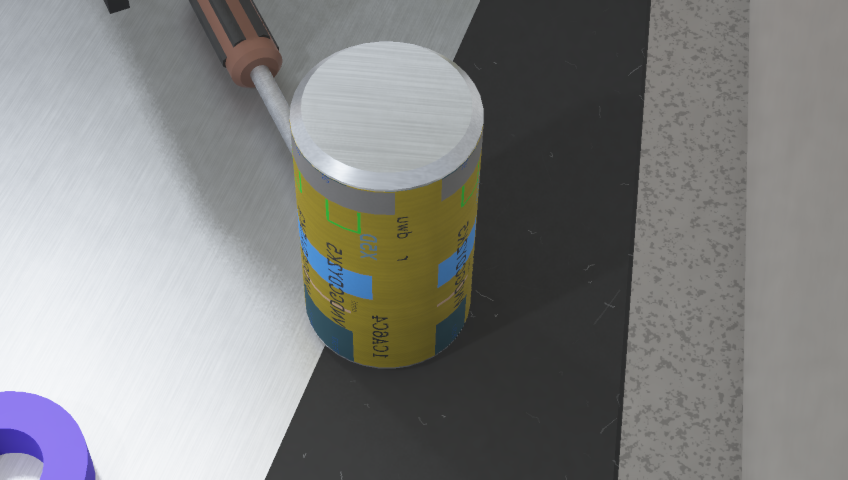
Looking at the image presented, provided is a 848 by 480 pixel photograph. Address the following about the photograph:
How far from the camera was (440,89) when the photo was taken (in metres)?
0.522

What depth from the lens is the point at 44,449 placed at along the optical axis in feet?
1.819

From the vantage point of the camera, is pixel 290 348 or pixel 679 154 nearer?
pixel 290 348

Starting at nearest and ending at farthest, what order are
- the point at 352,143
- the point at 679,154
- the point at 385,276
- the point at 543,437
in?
the point at 352,143 → the point at 385,276 → the point at 543,437 → the point at 679,154

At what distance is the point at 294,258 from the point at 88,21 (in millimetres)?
166

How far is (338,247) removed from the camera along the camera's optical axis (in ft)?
1.757

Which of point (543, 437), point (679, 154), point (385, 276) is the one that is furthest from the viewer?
point (679, 154)

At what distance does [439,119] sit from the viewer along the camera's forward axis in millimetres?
514

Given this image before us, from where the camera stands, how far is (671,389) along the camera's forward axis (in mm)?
1561

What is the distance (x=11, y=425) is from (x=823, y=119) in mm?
903

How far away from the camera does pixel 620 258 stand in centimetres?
63.2

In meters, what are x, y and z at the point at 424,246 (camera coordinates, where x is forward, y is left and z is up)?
(0.532, 0.000, -0.002)

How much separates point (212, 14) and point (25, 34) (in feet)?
0.297

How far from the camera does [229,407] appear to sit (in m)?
0.587

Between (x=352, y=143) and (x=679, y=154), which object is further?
(x=679, y=154)

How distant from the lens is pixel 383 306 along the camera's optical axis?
0.558m

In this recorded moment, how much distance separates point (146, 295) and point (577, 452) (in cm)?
18.3

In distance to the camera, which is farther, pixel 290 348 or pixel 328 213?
pixel 290 348

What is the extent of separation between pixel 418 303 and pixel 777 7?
3.873 ft

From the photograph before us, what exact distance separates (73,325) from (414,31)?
0.690ft

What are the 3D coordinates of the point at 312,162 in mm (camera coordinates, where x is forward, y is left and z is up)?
(507, 37, 26)

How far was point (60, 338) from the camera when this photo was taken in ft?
1.983

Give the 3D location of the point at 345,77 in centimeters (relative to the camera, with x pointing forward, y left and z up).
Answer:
(52.4, 2.7, 5.6)
